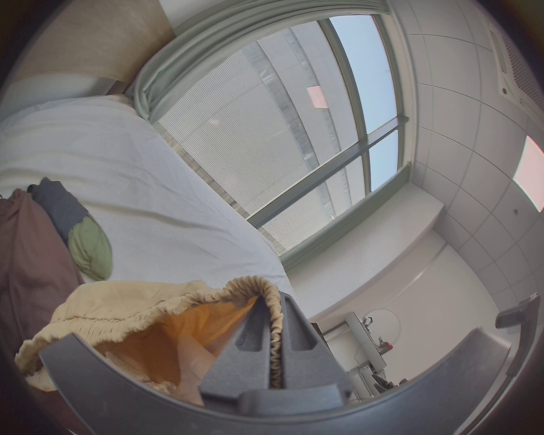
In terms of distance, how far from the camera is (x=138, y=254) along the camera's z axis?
29.4 centimetres

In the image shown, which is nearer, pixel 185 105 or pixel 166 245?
pixel 166 245

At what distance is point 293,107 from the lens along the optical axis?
1.066m

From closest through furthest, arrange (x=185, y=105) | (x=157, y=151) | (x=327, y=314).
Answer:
(x=157, y=151) → (x=185, y=105) → (x=327, y=314)

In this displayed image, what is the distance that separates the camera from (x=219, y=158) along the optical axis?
1.138m

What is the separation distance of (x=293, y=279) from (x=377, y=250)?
4.255 ft

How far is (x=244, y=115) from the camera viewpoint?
1.000 metres

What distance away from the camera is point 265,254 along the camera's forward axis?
1302 mm

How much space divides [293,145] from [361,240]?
65.30 inches

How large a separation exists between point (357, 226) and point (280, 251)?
1.267 metres

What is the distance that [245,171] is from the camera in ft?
4.252

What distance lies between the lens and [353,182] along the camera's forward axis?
1.763m

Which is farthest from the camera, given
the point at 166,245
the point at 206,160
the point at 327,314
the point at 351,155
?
the point at 327,314

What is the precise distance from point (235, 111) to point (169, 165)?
2.139 ft

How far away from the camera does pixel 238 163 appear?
1.228 m

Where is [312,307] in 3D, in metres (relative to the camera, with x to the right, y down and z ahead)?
(0.554, 1.222, 1.778)

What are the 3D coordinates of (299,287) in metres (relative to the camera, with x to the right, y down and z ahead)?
(0.401, 1.010, 2.000)

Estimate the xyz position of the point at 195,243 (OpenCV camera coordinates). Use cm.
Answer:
(-30.8, 10.5, 55.3)

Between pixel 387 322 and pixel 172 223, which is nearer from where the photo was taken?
pixel 172 223

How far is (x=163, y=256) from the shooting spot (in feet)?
1.217

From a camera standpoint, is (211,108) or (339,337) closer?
(211,108)

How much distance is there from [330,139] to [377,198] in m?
1.231

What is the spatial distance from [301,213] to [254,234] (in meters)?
0.676
